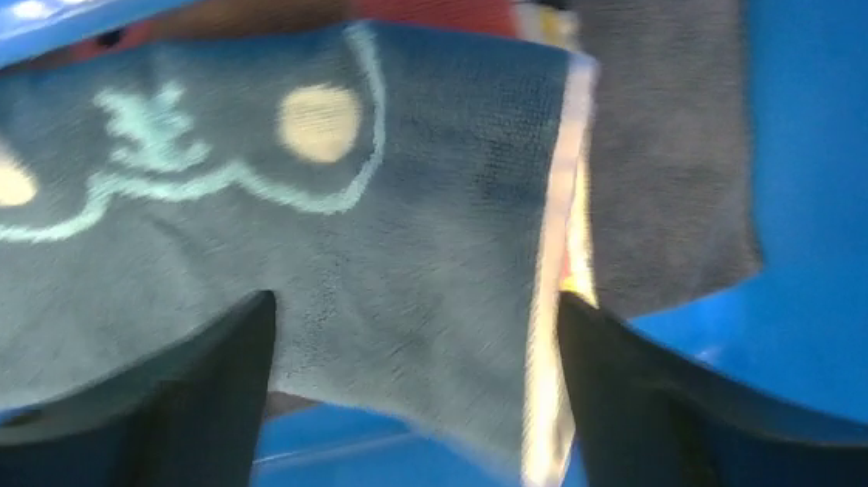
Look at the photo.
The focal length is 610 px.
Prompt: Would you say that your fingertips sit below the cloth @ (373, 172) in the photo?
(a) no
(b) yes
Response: (b)

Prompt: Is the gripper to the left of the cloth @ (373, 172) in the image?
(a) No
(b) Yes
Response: (a)

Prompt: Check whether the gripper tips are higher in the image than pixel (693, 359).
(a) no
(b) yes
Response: (b)

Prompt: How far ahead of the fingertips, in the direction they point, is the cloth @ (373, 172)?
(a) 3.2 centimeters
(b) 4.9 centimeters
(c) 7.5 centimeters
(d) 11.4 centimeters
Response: (b)

